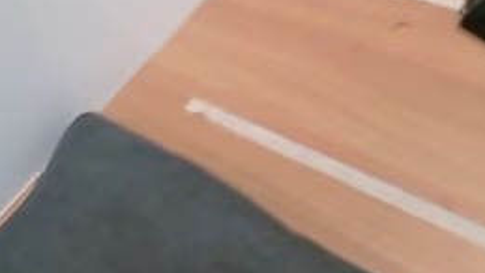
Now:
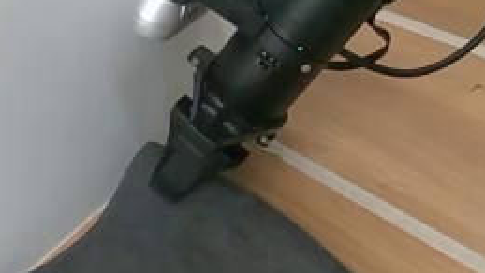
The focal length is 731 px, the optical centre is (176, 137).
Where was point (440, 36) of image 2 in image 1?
out of view
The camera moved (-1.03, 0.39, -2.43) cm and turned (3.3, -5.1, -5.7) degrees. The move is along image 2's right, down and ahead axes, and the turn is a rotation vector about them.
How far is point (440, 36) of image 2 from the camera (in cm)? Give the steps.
In image 1: out of view, so can't triangulate
Depth ≈ 57.8 cm
